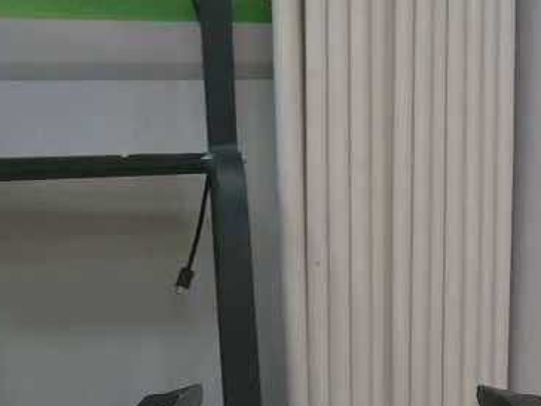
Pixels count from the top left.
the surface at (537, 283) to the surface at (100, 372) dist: 72.5 centimetres.
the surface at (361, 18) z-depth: 83.0 centimetres.
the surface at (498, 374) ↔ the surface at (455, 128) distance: 41.5 centimetres.
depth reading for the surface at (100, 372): 96.3 centimetres.
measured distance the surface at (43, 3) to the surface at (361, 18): 45.6 centimetres.
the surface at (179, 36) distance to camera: 92.9 centimetres.
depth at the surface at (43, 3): 88.9 centimetres.
